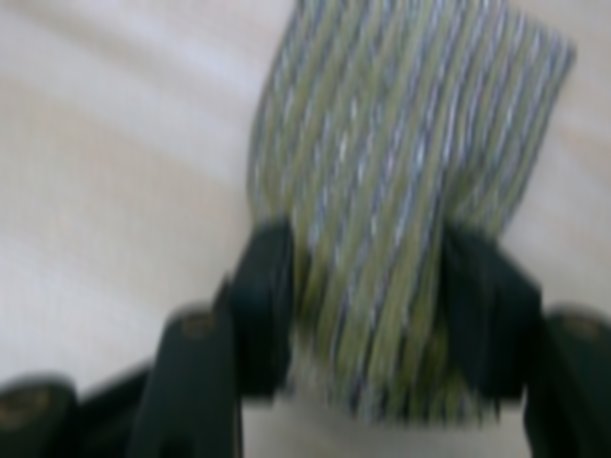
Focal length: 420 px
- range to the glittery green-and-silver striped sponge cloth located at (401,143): 9 centimeters
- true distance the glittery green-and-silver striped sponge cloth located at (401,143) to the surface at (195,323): 6 centimeters
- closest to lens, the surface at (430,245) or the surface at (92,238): The surface at (430,245)
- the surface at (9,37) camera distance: 14 centimeters
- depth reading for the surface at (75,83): 14 centimeters
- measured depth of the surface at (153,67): 14 centimeters
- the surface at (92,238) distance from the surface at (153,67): 6 centimeters
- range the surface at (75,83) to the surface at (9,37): 3 centimeters
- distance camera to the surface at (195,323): 7 centimeters
